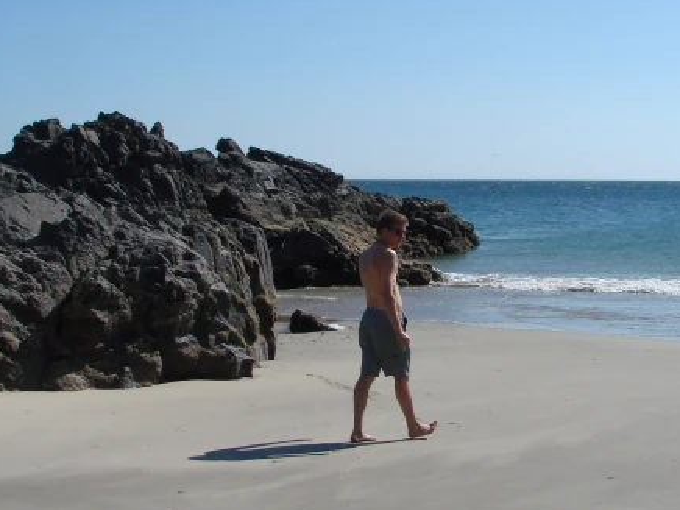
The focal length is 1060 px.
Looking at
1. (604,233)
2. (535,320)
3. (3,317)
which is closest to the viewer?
(3,317)

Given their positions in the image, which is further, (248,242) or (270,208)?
(270,208)

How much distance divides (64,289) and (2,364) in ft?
3.32

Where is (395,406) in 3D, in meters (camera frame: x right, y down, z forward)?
(0.40, 1.08, 7.58)

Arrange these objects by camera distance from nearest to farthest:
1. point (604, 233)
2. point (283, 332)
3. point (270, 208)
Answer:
point (283, 332)
point (270, 208)
point (604, 233)

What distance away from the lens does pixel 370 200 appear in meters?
39.6

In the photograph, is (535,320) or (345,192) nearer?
(535,320)

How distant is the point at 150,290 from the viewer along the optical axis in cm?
859

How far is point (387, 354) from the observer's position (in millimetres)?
6607

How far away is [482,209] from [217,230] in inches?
2460

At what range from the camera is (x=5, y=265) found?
861 cm

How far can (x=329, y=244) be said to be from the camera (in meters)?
26.3

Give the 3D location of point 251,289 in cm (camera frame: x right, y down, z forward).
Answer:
(-95, 37, 1151)

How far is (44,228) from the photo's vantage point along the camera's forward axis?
9.44m

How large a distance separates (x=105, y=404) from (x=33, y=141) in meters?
19.0

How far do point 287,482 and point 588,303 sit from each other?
48.4 ft

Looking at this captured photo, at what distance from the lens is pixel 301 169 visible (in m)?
38.9

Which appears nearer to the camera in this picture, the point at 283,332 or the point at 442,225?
the point at 283,332

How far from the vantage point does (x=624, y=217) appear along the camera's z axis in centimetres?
5742

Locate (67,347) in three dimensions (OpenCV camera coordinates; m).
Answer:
(-2.10, 0.71, 8.32)

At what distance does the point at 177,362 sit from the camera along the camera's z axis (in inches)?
337

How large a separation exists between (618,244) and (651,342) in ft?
81.9

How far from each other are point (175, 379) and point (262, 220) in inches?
876
